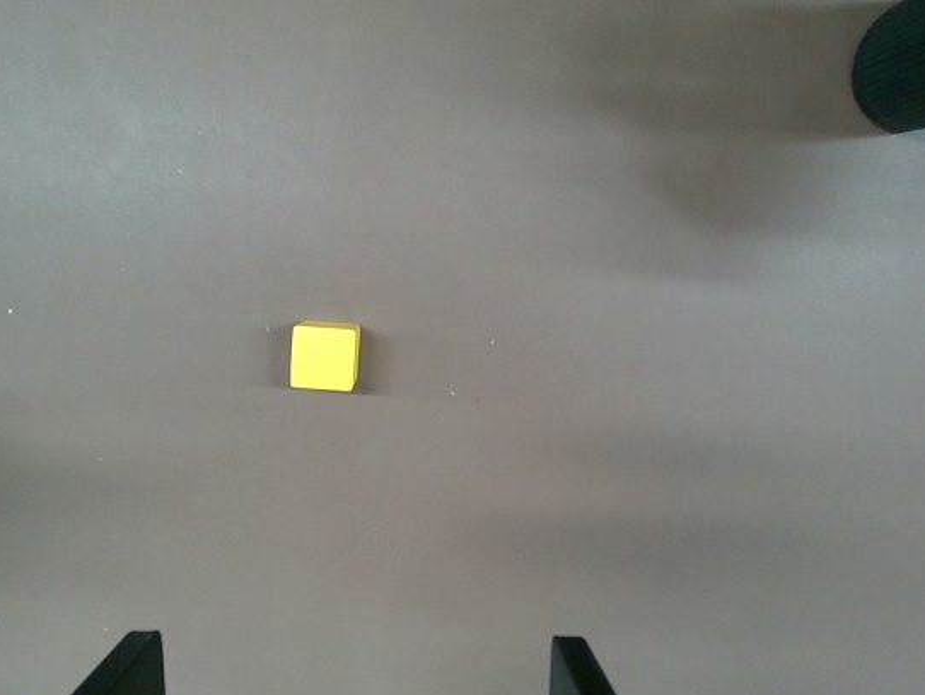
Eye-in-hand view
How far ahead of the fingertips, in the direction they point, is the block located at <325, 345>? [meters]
0.363
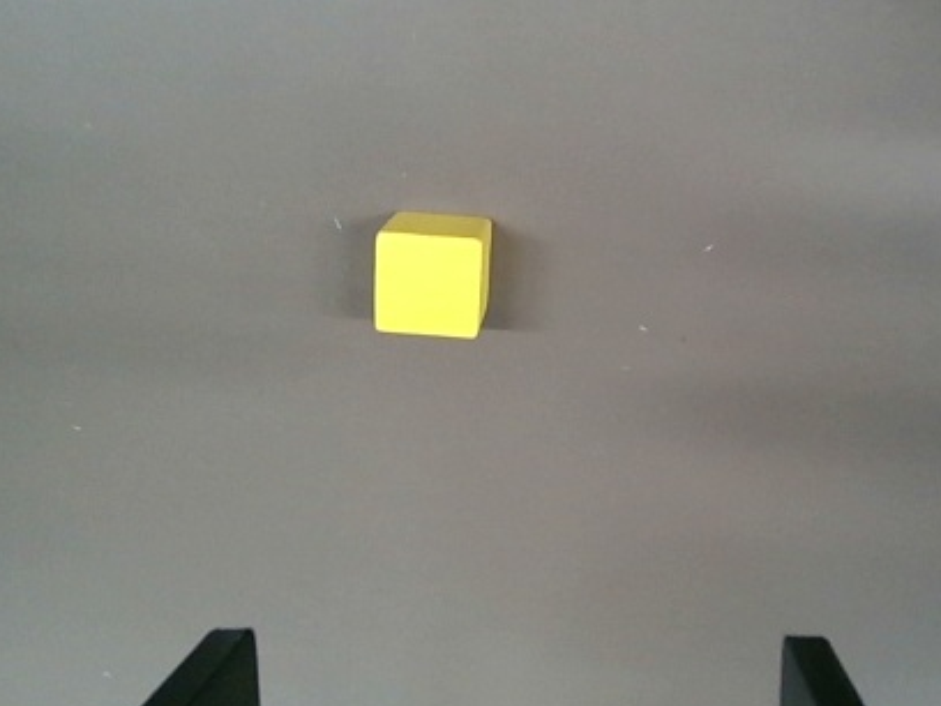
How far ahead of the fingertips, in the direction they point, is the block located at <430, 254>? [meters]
0.261
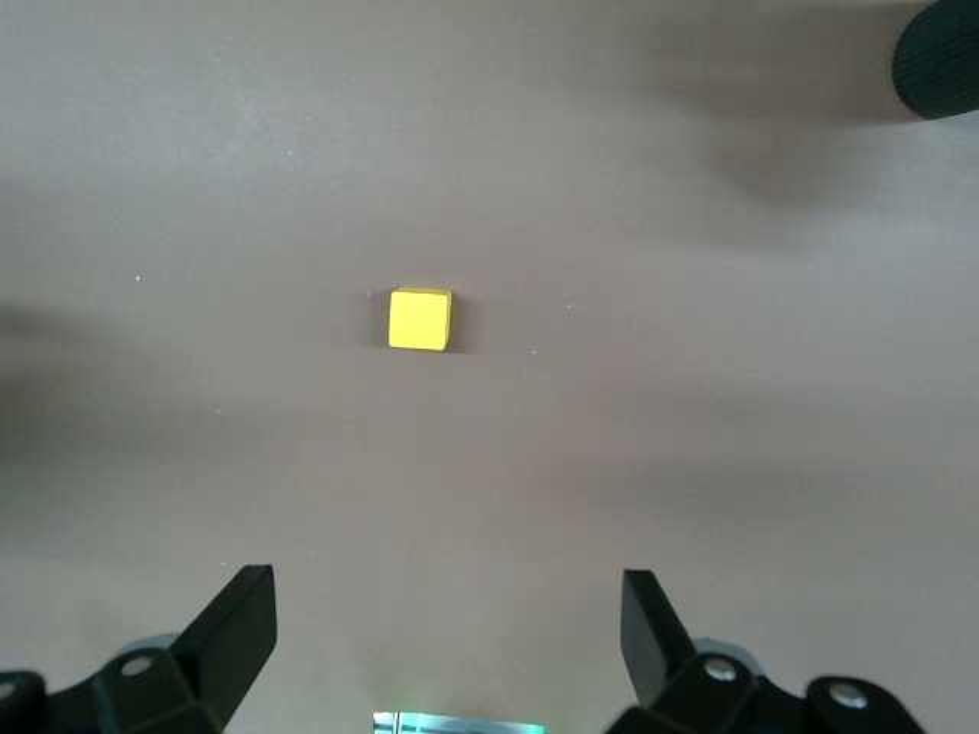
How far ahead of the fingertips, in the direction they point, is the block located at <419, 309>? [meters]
0.363
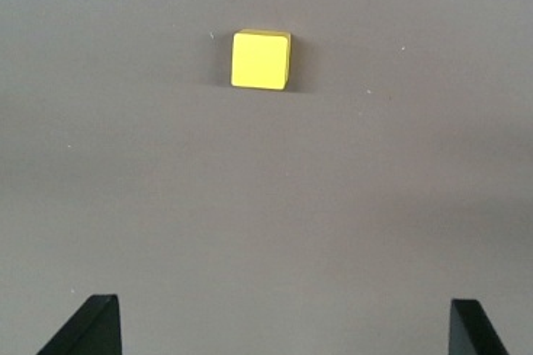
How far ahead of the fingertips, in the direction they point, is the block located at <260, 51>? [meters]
0.363
